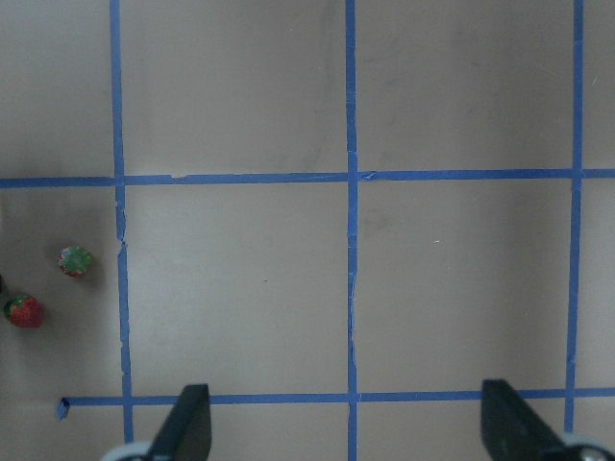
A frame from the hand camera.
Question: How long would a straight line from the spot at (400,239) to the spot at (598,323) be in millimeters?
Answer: Measured point to point, the spot at (400,239) and the spot at (598,323) are 235 millimetres apart.

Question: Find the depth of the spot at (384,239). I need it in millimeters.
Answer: The distance between the lens and the spot at (384,239) is 472 millimetres.

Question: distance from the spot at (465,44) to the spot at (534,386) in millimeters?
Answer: Measured point to point, the spot at (465,44) and the spot at (534,386) are 373 millimetres apart.

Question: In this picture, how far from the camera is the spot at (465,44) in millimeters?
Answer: The range from the camera to the spot at (465,44) is 456 millimetres.

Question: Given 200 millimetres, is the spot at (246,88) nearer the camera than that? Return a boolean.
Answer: false

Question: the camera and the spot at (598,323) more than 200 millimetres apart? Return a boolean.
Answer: true

